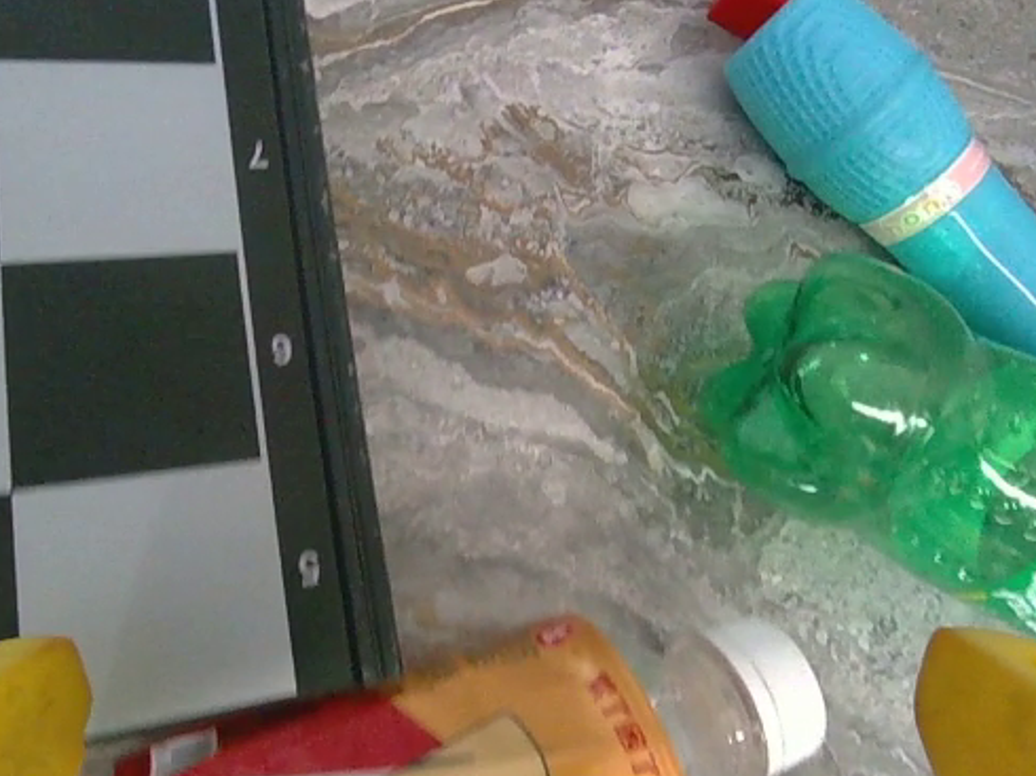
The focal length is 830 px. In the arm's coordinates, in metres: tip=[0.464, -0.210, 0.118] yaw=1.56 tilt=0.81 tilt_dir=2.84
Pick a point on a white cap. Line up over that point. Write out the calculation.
White cap: at (772, 690)
Spot straight below the gripper: (405, 669)
Offset right in the picture ≈ 0.071 m
Offset up in the picture ≈ -0.004 m
Picture right, in the arm's axes = (cos(yaw), sin(yaw)) = (cos(1.56), sin(1.56)) = (0.011, 1.000)
Picture up, in the arm's axes = (-sin(yaw), cos(yaw)) = (-1.000, 0.011)
Move = offset right × picture right + offset up × picture up = 0.071 × (0.011, 1.000) + (-0.004) × (-1.000, 0.011) = (0.005, 0.071) m
Target = tip + move = (0.464, -0.210) + (0.005, 0.071) = (0.469, -0.139) m
Length of the move = √(0.005² + 0.071²) = 0.071 m
Lined up to begin with (within 0.02 m)? 0.071 ≥ 0.02, so no
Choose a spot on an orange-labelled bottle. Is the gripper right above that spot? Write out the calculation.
Orange-labelled bottle: at (521, 772)
Spot straight below the gripper: (405, 669)
Offset right in the picture ≈ 0.016 m
Offset up in the picture ≈ -0.015 m
Picture right, in the arm's axes = (cos(yaw), sin(yaw)) = (cos(1.56), sin(1.56)) = (0.011, 1.000)
Picture up, in the arm's axes = (-sin(yaw), cos(yaw)) = (-1.000, 0.011)
Move = offset right × picture right + offset up × picture up = 0.016 × (0.011, 1.000) + (-0.015) × (-1.000, 0.011) = (0.015, 0.016) m
Target = tip + move = (0.464, -0.210) + (0.015, 0.016) = (0.479, -0.194) m
Length of the move = √(0.015² + 0.016²) = 0.022 m
Lined up (within 0.02 m)? 0.022 ≥ 0.02, so no
